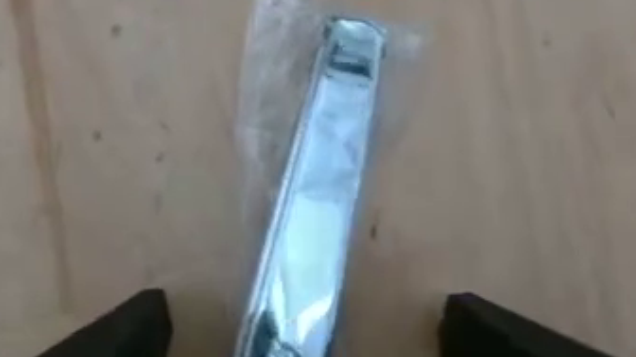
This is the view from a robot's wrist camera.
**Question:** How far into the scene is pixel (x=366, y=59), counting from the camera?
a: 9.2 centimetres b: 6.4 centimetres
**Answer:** a: 9.2 centimetres

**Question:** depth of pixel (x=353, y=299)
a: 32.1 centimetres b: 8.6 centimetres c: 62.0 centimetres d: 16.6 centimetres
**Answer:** b: 8.6 centimetres

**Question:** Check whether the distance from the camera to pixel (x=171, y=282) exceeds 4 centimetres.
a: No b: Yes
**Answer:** b: Yes

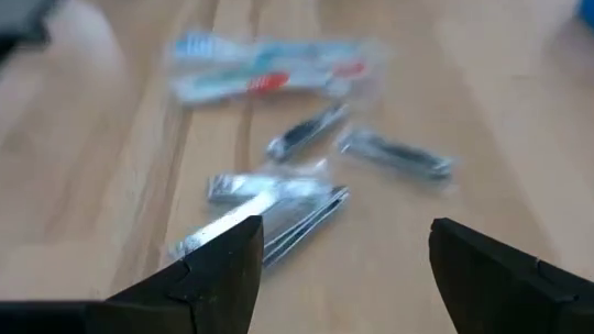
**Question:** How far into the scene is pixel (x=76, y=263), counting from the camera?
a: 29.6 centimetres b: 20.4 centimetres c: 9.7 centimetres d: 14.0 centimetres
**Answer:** b: 20.4 centimetres

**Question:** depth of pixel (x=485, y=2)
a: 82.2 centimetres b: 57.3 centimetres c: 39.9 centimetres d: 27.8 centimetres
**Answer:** c: 39.9 centimetres

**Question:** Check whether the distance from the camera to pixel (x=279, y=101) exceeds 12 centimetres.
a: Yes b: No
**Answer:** a: Yes

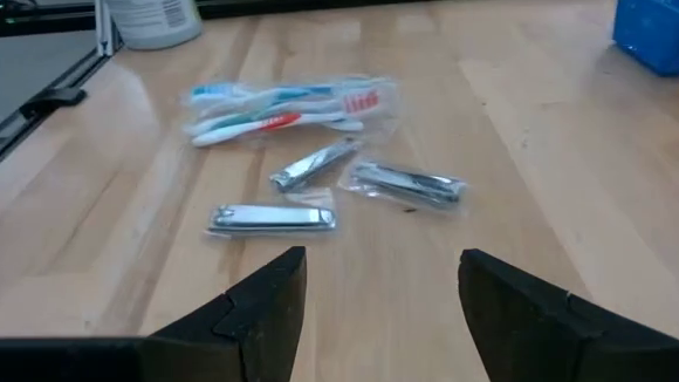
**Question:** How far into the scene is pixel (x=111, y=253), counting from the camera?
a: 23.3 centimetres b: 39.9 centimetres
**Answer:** a: 23.3 centimetres

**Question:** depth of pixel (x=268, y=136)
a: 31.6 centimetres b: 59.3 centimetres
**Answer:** a: 31.6 centimetres

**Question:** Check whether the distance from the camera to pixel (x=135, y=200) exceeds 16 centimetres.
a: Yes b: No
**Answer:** a: Yes

